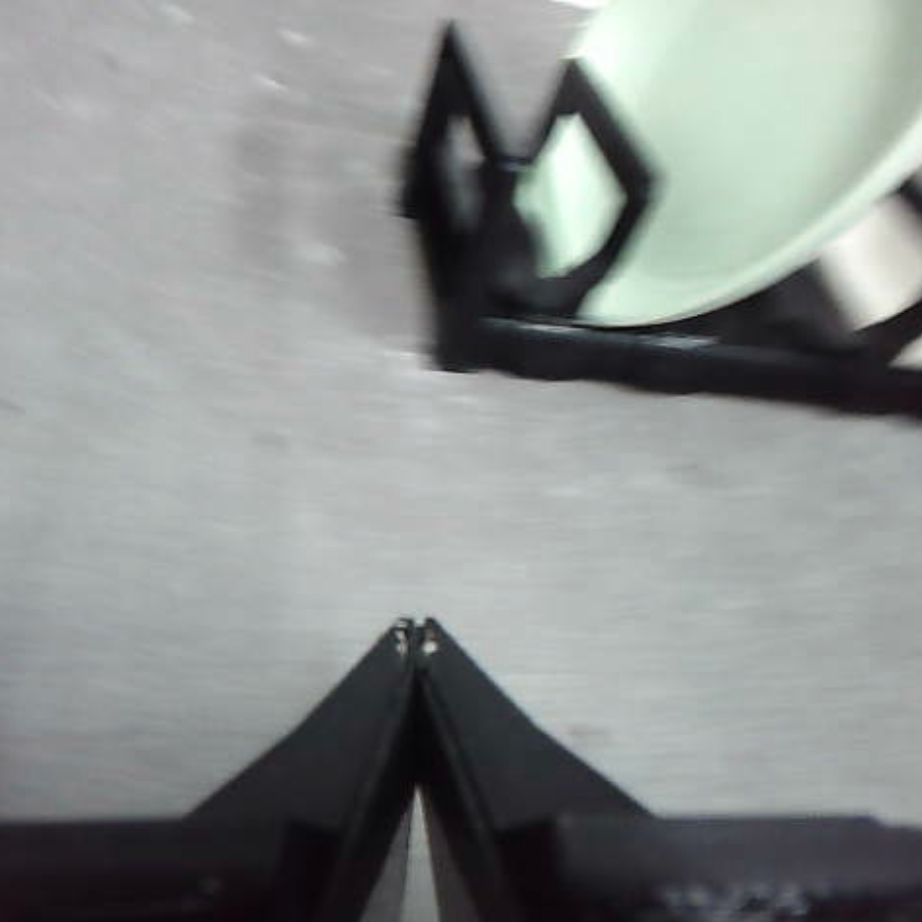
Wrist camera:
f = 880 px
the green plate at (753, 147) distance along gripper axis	0.22 meters
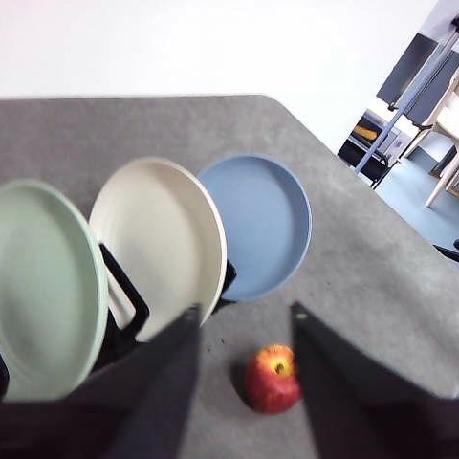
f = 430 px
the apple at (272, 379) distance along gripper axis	0.28 meters
